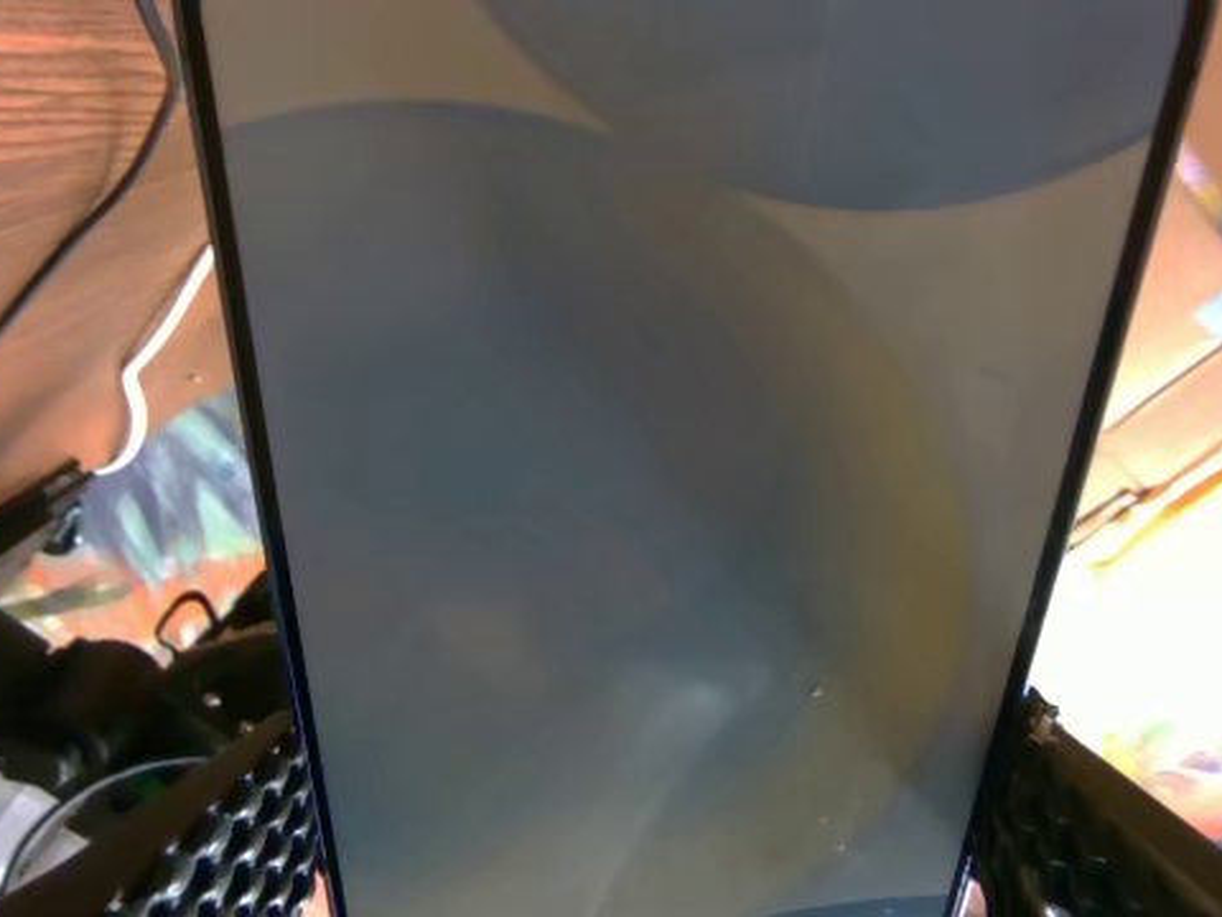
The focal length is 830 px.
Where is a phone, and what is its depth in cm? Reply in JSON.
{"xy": [678, 258], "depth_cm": 6.8}
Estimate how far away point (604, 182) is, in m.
0.066
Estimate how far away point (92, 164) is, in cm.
33.2
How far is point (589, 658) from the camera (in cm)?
8.4
